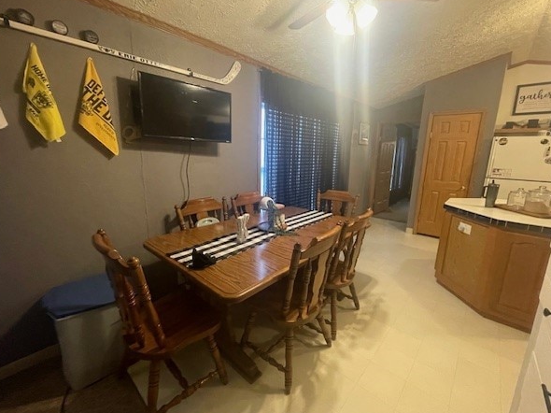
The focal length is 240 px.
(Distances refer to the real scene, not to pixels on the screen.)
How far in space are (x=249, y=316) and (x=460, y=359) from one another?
1.49 m

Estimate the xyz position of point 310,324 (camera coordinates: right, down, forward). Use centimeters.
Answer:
(28, 92, 185)

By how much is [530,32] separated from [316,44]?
104 inches

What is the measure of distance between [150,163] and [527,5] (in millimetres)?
3852

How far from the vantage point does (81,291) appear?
153 cm

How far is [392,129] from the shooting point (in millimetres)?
5329

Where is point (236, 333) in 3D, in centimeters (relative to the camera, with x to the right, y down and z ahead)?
(-30, 100, 191)

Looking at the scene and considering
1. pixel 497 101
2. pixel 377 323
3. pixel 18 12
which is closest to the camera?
pixel 18 12

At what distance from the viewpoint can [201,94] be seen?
2.14 meters

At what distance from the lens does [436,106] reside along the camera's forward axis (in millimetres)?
3723

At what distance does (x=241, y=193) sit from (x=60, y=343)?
5.60 ft

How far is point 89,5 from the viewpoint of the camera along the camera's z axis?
5.36 ft

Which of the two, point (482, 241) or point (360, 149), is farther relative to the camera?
point (360, 149)

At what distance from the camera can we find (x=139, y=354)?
1.16 metres

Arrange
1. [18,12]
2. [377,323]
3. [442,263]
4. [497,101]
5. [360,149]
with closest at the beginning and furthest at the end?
[18,12]
[377,323]
[442,263]
[497,101]
[360,149]

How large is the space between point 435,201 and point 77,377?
4680 mm

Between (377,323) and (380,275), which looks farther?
(380,275)

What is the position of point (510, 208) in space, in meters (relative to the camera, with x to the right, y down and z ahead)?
(2.15, 0.02, 2.08)

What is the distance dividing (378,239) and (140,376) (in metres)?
3.48

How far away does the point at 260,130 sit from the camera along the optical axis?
287cm

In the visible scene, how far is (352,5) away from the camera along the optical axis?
4.47ft

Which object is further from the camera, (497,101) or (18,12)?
(497,101)

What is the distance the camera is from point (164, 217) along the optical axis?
2.21m
